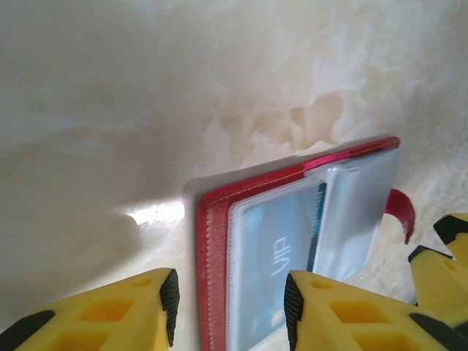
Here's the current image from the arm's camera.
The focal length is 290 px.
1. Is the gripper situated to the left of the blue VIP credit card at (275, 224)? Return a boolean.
True
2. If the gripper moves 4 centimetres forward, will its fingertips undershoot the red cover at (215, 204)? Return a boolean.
False
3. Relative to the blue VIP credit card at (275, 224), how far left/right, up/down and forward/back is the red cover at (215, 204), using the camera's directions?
Left 2.6 centimetres, up 1.1 centimetres and back 2.1 centimetres
